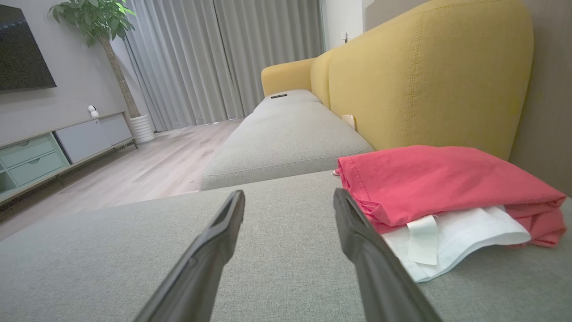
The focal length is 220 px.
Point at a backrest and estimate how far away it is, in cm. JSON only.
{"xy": [427, 79], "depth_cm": 48.3}
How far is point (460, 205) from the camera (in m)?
0.212
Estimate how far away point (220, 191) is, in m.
0.463
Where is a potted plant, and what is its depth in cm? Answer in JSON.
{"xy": [96, 16], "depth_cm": 241.3}
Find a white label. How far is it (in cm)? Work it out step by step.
Pixel: (423, 229)
Endpoints: (422, 217), (424, 263)
Span in pixels = sqrt((424 - 422)**2 + (263 - 217)**2) = 46 px
Physical span ~ 4.3 cm
Depth = focal length * physical span / span in pixels = 220 * 4.3 / 46 = 20.6 cm
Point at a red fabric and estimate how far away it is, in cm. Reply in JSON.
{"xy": [410, 182], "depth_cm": 25.9}
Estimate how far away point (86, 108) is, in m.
2.548
